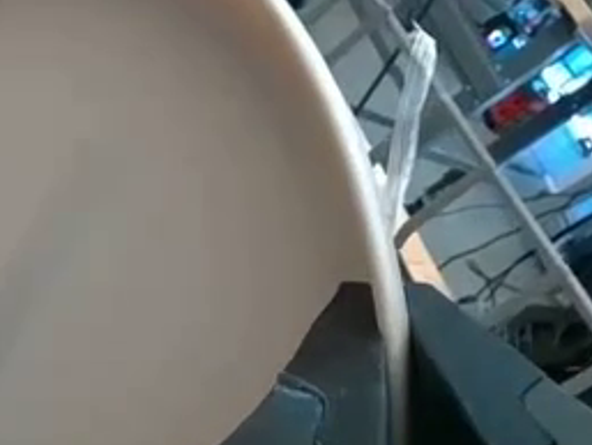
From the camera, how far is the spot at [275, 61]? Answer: 0.116 m
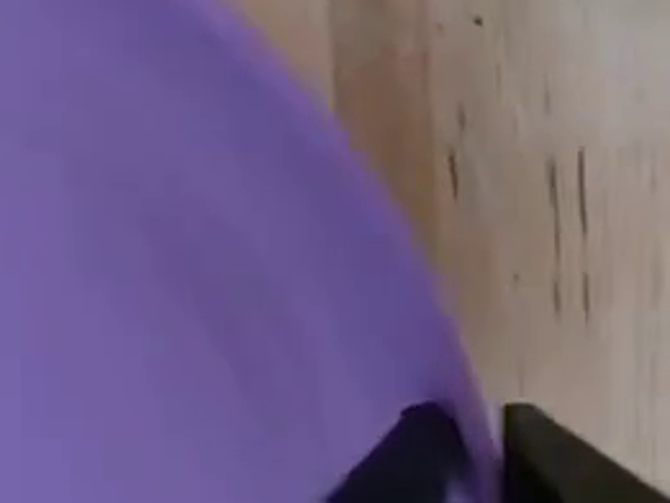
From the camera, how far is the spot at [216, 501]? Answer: 0.144 m
